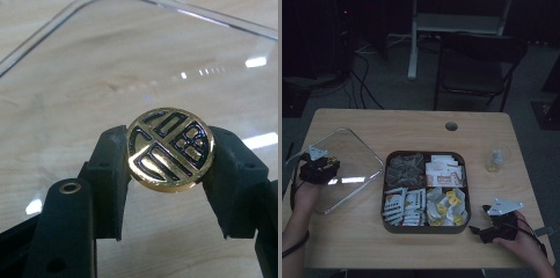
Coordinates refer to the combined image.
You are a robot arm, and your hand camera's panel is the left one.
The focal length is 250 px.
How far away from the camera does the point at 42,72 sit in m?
0.23

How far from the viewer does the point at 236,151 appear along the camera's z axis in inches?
3.28

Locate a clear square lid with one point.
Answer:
[72,87]

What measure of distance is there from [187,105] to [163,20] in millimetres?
118

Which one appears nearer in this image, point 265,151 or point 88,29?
point 265,151

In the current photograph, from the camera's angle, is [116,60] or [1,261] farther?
[116,60]

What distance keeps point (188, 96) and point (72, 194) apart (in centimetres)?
15.3

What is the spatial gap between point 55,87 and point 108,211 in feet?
0.55

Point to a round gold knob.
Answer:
[172, 150]

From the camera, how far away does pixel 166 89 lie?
0.21 m

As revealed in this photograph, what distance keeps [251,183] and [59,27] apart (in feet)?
0.85

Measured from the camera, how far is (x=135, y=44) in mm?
241

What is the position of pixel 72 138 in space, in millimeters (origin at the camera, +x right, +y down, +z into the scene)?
(-49, 0, 186)

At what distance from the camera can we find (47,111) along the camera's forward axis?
7.94 inches

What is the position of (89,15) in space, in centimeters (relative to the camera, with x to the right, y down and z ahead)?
(-5.4, -13.5, 27.4)

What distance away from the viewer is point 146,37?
9.71 inches

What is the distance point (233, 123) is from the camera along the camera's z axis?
0.607 ft

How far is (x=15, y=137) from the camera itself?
0.19 m

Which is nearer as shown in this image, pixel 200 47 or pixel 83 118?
pixel 83 118
